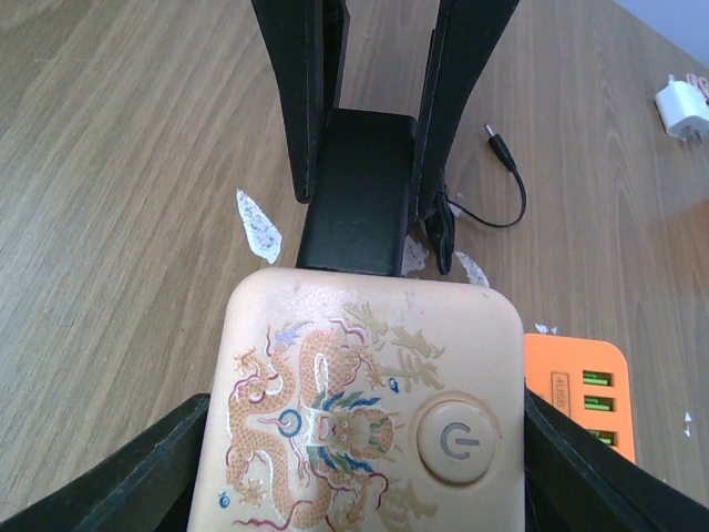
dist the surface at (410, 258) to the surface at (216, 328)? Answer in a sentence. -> I'd say 0.103 m.
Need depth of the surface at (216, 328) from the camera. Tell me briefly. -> Looks like 0.171 m.
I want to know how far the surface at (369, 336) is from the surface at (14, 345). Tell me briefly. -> Close to 0.134 m.
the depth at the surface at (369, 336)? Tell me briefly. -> Depth: 0.075 m.
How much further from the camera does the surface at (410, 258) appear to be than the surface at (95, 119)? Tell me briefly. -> Roughly 0.044 m.
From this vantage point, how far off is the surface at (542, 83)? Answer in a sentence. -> I'd estimate 0.349 m.
